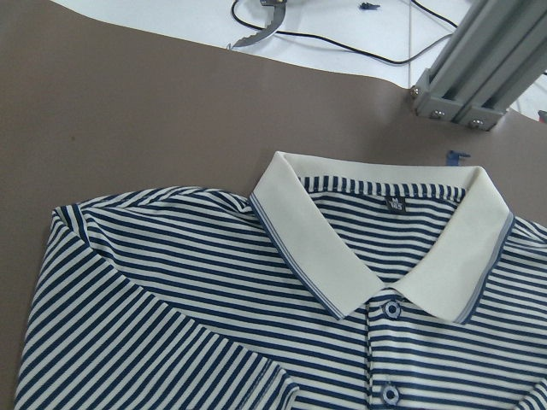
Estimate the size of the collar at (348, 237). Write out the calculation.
True size ~ 16.0 cm
Endpoints: (267, 232), (500, 249)
Size in pixels = sqrt((500 - 267)**2 + (249 - 232)**2) = 234 px
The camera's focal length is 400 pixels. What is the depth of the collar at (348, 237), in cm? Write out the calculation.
Distance = focal length * true size / size in pixels = 400 * 16.0 / 234 = 27.4 cm
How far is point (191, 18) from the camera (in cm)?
49.0
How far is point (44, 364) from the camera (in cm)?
21.2
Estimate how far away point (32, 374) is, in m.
0.209
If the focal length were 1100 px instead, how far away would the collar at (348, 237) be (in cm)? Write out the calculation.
Distance = focal length * true size / size in pixels = 1100 * 16.0 / 234 = 75.2 cm
